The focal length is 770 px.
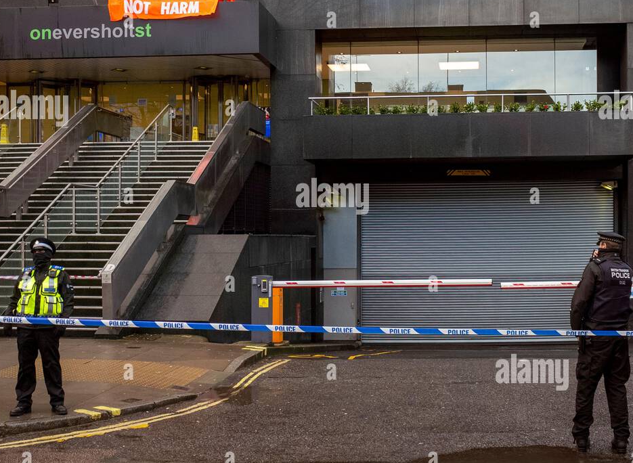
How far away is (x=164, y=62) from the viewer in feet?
75.0

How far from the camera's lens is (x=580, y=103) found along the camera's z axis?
21072 millimetres

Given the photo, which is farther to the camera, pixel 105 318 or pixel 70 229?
pixel 70 229

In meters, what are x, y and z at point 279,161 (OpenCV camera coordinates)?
(-1.10, -2.12, 23.19)

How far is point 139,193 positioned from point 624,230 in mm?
13775

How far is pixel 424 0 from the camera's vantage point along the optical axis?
22.8 meters

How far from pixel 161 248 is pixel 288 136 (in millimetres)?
7942

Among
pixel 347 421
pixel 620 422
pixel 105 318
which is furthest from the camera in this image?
pixel 105 318

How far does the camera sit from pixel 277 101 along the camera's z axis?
2326 centimetres

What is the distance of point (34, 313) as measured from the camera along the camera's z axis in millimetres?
8508

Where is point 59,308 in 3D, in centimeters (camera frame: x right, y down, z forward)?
(-284, 85, 856)

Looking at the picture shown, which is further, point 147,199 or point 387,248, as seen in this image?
point 387,248

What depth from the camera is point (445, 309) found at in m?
23.0

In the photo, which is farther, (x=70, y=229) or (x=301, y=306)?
(x=301, y=306)

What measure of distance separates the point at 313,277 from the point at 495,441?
15.1 meters

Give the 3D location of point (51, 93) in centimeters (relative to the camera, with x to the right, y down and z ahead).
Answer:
(-898, -468, 2622)

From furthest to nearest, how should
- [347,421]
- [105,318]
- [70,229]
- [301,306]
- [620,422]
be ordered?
[301,306], [70,229], [105,318], [347,421], [620,422]

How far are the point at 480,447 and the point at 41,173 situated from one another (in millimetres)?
15369

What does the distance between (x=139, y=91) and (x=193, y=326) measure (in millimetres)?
17845

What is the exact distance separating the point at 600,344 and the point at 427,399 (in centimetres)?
285

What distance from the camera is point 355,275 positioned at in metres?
23.3

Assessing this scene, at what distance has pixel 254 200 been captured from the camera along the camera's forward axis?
73.9ft

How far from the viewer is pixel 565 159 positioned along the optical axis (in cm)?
2165
